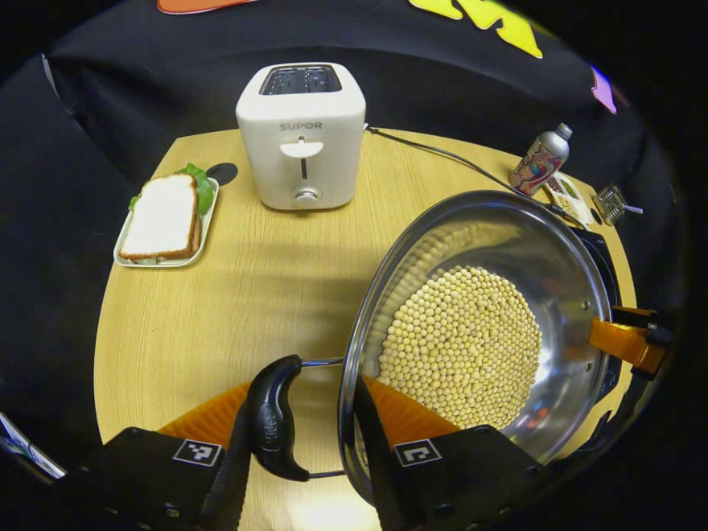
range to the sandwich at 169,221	21.9 cm
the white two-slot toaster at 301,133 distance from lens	18.5 cm
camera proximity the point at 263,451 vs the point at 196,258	the point at 263,451
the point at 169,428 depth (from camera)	6.3 cm
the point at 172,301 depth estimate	21.8 cm
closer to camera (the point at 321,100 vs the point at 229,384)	the point at 321,100
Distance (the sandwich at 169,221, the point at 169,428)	23.8 cm
